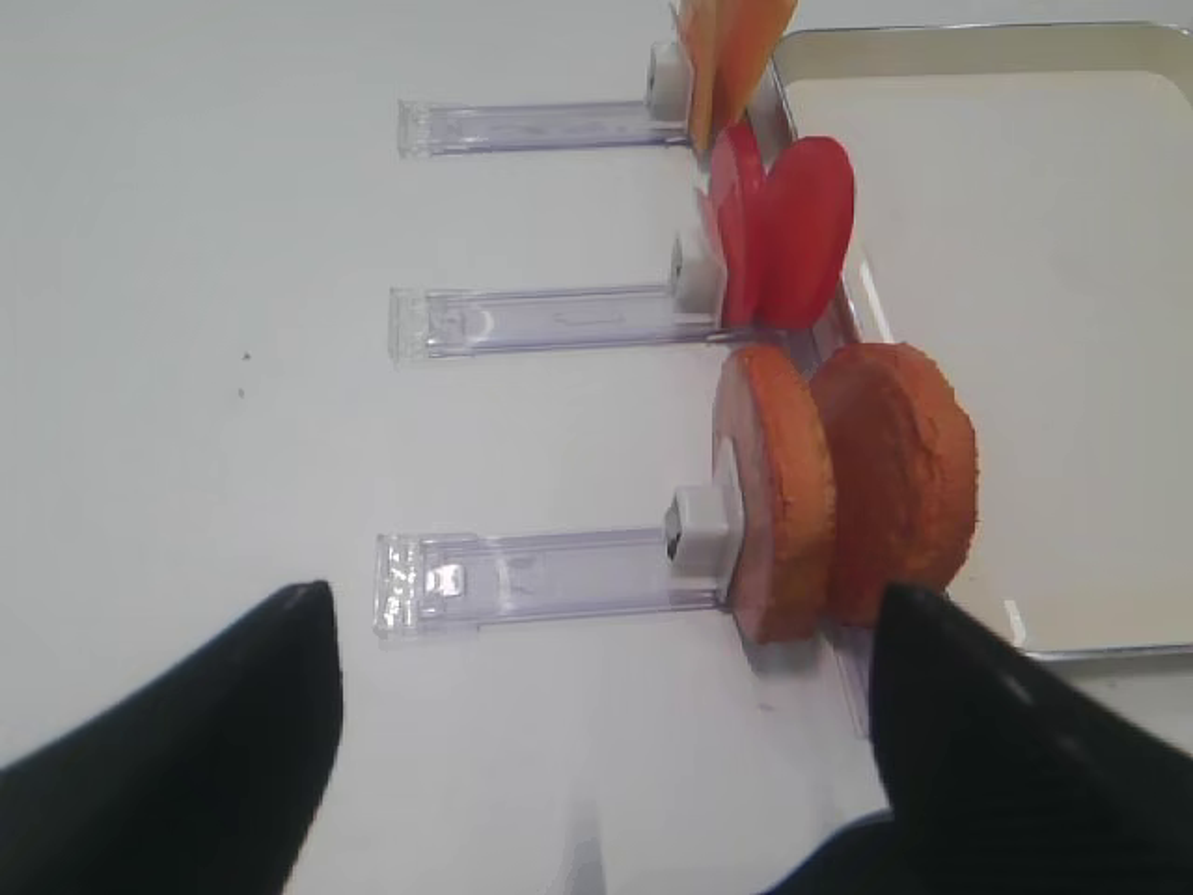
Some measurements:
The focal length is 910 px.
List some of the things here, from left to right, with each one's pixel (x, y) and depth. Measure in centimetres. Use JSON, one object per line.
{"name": "clear plastic rail", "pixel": [425, 584], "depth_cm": 33.6}
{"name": "clear plastic rail", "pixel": [425, 129], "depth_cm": 49.4}
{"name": "clear plastic rail", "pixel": [446, 323], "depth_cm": 41.2}
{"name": "orange foam piece", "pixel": [703, 27], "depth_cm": 45.1}
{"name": "brown foam disc", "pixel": [763, 405], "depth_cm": 26.7}
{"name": "brown foam disc", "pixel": [903, 448], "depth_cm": 26.9}
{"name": "white plastic tray", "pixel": [1026, 192], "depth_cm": 46.7}

